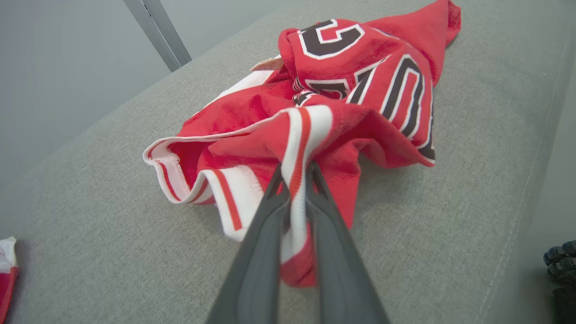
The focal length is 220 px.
If I drew a straight line from the spot at (209, 84) to the spot at (196, 78), how long would it be? Measure in cm. Round it. Format: JSON
=> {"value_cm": 4}
What distance separates the spot at (196, 78) from the camera? Measure in cm. Round it. Format: JSON
=> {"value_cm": 32}
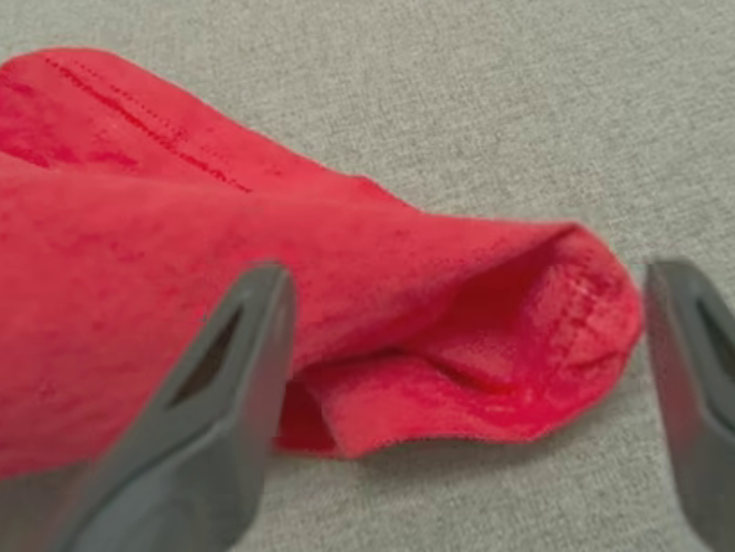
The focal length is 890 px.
If I drew a straight line from the spot at (347, 319) to the spot at (347, 425), how long would it be? Measure in cm. Round it. Format: JSON
=> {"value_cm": 2}
What distance separates the spot at (45, 286) from the camera? Measure in cm. Round it. Format: JSON
=> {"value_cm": 16}
